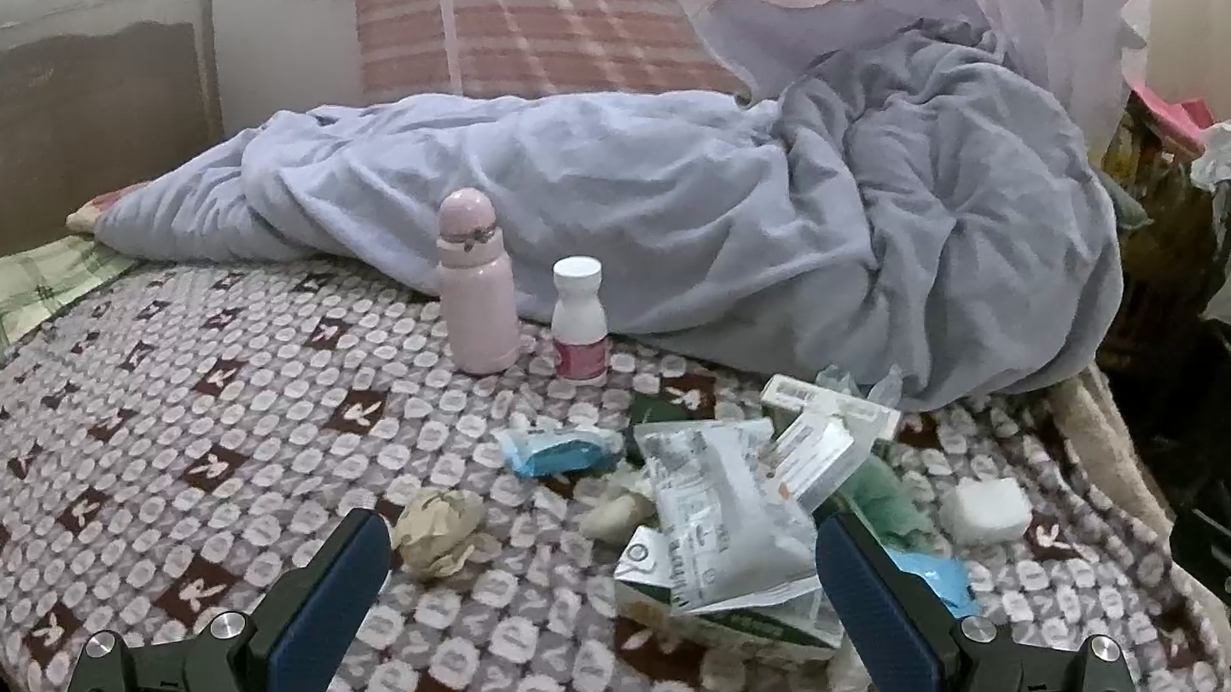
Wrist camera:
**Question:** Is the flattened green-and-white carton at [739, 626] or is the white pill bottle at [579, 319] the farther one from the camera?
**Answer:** the white pill bottle

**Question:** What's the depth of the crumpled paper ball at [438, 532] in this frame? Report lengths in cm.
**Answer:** 28.1 centimetres

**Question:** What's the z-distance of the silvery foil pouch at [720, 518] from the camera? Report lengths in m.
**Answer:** 0.242 metres

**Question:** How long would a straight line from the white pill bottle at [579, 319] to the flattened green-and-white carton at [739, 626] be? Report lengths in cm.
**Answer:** 28.2 centimetres

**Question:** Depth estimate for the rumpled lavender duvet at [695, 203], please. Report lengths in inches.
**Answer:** 16.7 inches

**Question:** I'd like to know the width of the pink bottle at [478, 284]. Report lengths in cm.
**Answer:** 6.6 centimetres

